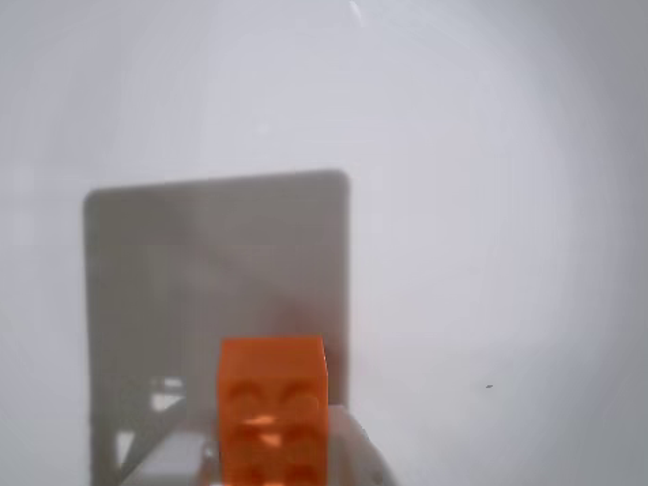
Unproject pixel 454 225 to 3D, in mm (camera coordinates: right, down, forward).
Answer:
(25, -3, 96)

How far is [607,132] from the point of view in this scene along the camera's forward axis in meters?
0.089

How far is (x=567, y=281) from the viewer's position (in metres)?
0.093

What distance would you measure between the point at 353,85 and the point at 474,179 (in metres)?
0.030

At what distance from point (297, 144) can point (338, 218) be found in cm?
1.8

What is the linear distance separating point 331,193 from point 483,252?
1.24 inches

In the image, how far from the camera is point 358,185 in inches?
3.92

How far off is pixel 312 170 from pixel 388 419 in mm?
54

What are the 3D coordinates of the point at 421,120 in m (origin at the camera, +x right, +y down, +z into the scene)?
(0.019, -0.024, 0.097)

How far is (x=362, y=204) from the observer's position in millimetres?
100

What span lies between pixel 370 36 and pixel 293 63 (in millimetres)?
16

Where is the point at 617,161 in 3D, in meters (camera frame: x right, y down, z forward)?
(0.049, -0.014, 0.089)

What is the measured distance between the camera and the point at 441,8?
0.306ft

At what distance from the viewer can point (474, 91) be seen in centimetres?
9.5

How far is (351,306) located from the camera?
0.101m

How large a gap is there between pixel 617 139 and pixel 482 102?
0.023 meters

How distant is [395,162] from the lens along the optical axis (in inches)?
3.86

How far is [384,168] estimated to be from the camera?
0.323 ft
